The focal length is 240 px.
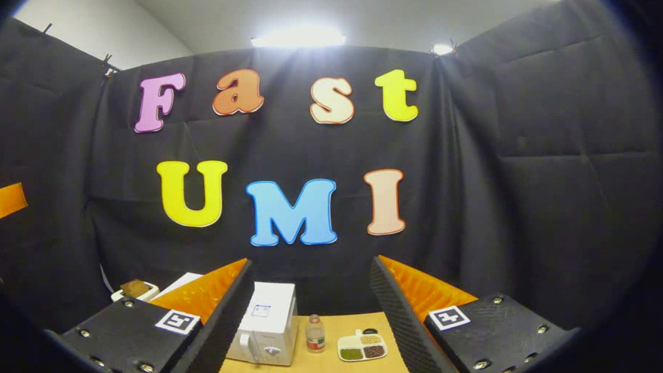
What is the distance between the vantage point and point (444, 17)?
1.689 m

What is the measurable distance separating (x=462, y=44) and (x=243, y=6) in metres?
2.150

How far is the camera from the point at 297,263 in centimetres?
87.3

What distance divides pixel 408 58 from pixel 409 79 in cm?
15.3

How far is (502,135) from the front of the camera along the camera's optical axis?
67.8 cm

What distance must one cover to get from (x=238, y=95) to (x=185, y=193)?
0.514 metres

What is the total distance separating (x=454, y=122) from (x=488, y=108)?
0.191 meters

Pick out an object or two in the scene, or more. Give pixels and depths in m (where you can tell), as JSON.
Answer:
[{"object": "microwave oven", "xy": [268, 325], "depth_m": 0.482}, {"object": "bottle", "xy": [315, 334], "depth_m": 0.547}, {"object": "table", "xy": [322, 371]}]

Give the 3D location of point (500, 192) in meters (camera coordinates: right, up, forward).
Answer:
(0.626, -0.043, 0.699)

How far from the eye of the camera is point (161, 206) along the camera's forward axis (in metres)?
0.799

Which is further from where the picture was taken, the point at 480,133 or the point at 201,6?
the point at 201,6

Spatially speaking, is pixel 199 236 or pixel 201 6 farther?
pixel 201 6

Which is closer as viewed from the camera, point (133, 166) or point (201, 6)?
point (133, 166)

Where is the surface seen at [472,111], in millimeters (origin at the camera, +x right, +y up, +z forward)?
(598, 334, 802)

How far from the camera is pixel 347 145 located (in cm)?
89.4

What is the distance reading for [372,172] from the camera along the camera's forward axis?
90.2 cm

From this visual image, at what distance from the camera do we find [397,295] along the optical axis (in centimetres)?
10.2

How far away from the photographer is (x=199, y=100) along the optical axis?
0.823m
